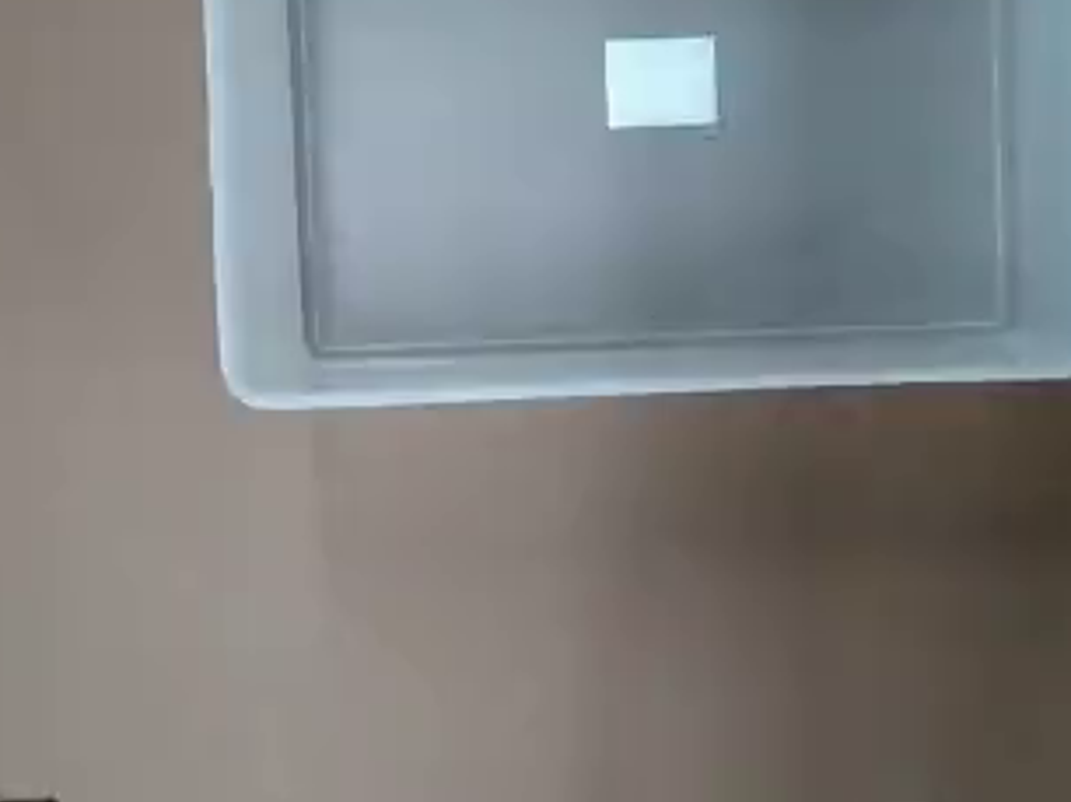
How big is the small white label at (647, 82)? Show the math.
Real size ≈ 4.4 cm
Opposite edges: (607, 82), (712, 82)
Apparent size = 712 - 607 = 105 px
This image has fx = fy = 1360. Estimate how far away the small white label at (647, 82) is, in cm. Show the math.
Distance = focal length × real size / apparent size = 1360 × 4.4 / 105 = 57.0 cm
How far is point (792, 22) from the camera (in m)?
0.562
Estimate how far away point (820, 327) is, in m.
0.572
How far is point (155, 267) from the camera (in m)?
0.567
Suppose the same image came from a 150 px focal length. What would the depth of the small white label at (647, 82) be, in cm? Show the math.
Distance = focal length × real size / apparent size = 150 × 4.4 / 105 = 6.3 cm
